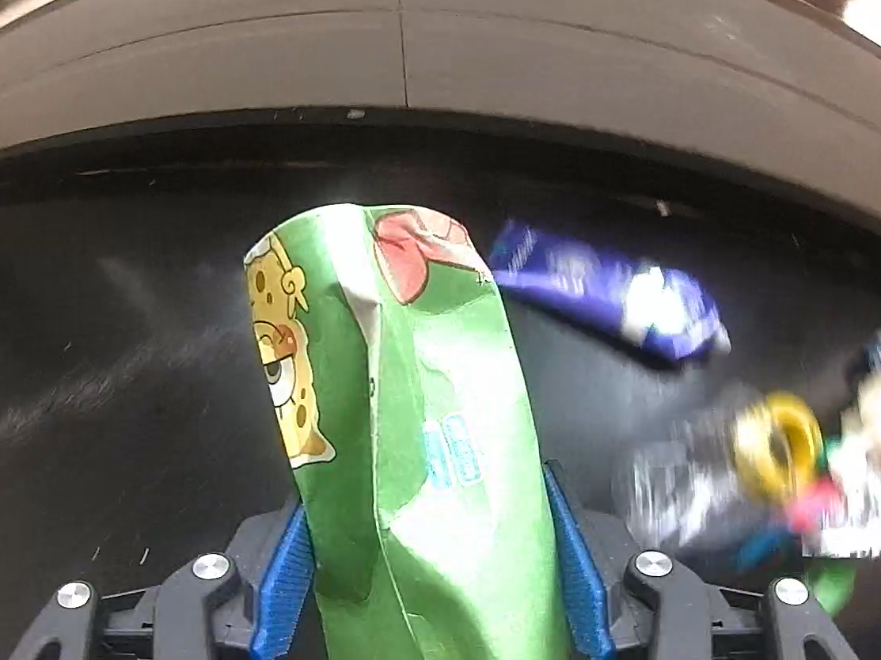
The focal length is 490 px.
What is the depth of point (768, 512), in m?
0.200
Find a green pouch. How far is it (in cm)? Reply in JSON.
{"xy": [388, 357], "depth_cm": 9.1}
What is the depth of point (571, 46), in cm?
22.1
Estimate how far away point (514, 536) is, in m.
0.090
